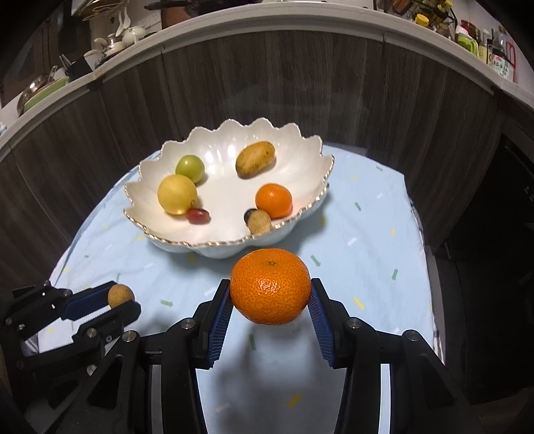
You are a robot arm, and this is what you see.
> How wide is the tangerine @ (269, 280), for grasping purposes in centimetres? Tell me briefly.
4 centimetres, roughly.
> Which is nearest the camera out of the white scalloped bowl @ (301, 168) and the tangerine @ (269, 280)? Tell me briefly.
The tangerine sits closer.
